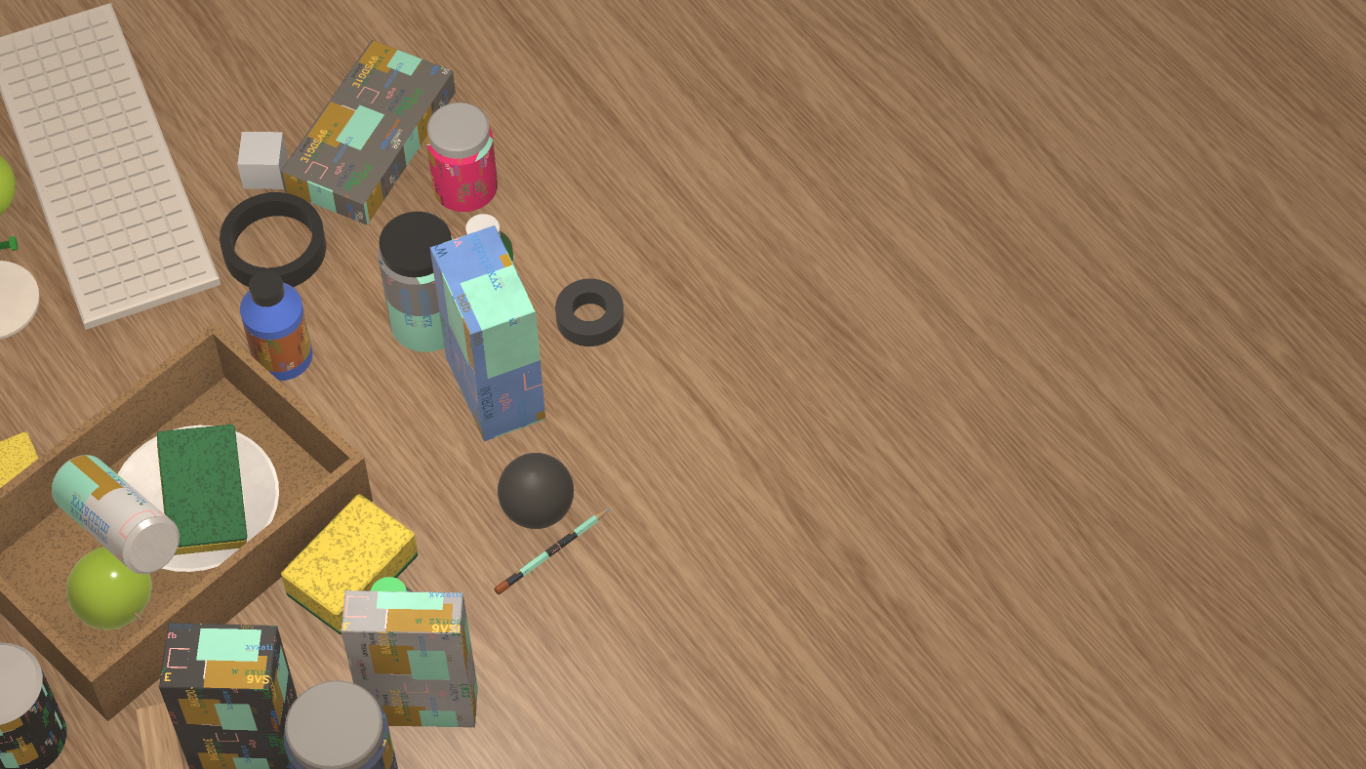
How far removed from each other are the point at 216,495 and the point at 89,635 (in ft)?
0.54

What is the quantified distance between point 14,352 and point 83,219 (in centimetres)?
14.8

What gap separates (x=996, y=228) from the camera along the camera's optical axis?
259.8cm

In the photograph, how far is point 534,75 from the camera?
2.70 metres

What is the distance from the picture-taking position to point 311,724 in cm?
219.2

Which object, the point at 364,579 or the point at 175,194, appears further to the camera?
the point at 175,194

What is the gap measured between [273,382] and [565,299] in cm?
28.5

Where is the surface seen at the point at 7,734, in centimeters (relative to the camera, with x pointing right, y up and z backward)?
(-54.5, -28.2, -223.2)

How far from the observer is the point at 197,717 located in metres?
2.22

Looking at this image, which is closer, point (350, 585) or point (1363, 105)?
point (350, 585)

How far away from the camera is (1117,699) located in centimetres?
233.8

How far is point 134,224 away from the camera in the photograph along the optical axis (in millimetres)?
2585

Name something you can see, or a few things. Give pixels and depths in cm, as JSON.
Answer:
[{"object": "box", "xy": [413, 655], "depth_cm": 221.4}, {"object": "ball", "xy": [536, 491], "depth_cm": 237.7}]

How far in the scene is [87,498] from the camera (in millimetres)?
2335

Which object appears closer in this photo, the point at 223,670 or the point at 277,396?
the point at 223,670

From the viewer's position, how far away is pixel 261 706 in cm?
219.4

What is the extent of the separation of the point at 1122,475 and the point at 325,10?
3.013ft

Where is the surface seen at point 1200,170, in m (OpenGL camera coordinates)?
(0.493, 0.204, -2.633)
